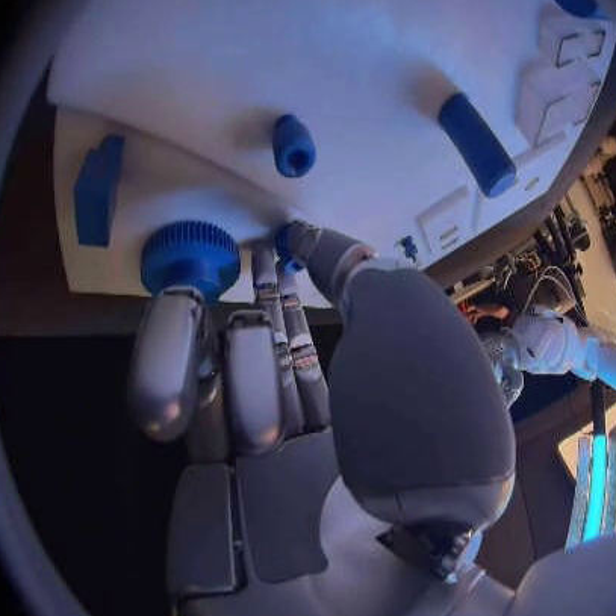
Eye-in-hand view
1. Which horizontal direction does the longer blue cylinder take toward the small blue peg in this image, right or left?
left
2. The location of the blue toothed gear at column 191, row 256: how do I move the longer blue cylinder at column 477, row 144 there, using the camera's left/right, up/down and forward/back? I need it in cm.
left by 12.5, then down by 3.0, then forward by 2.5
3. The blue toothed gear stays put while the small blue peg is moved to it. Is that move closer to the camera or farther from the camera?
farther
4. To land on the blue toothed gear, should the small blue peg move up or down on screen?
down
